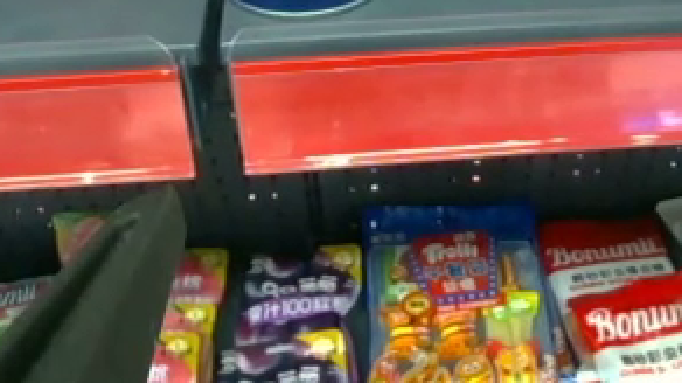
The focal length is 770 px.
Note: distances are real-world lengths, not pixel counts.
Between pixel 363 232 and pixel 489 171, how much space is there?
0.135m

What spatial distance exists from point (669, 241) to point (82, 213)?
558mm

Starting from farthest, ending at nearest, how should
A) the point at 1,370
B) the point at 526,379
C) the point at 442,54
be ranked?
the point at 526,379, the point at 442,54, the point at 1,370

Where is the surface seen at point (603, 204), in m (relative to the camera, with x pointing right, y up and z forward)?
(0.267, -0.013, 0.756)

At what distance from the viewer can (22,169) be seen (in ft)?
0.968

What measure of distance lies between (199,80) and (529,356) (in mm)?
422

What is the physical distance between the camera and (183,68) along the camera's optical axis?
0.924 ft

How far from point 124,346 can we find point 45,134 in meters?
0.203

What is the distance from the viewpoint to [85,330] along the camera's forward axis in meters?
0.099

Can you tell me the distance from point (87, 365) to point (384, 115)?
7.68 inches

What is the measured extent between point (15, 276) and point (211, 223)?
235mm

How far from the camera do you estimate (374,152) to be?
28.1 cm

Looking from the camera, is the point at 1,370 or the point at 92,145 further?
the point at 92,145

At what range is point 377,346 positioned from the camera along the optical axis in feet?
2.075

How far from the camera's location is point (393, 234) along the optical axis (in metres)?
0.717

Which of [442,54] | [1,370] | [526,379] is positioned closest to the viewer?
[1,370]

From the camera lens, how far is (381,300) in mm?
665

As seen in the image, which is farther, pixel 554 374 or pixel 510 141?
pixel 554 374

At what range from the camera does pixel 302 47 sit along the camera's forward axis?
0.277 m

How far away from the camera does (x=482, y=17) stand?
0.279m

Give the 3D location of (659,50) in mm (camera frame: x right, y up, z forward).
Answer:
(115, 51, 269)

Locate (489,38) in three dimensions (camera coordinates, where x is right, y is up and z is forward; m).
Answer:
(0.053, 0.054, 0.273)

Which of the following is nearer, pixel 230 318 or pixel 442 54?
pixel 442 54
